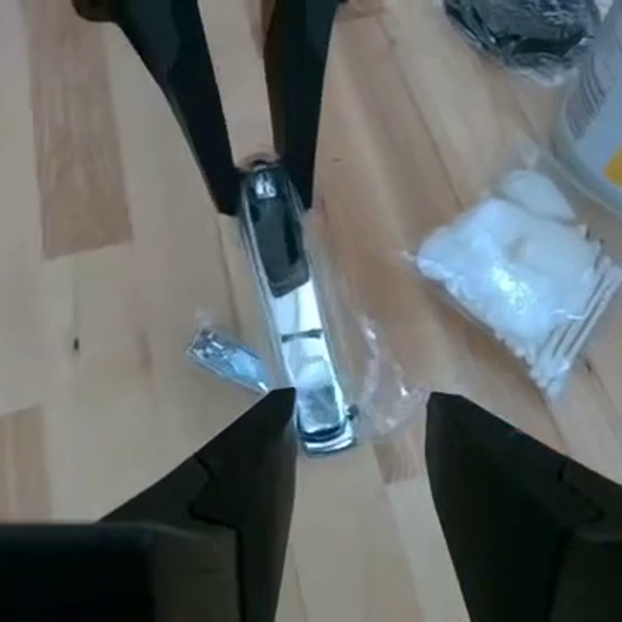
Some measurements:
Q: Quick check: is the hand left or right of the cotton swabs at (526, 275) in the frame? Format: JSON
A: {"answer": "left"}
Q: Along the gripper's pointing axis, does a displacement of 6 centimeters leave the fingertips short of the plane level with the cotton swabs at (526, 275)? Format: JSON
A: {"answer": true}
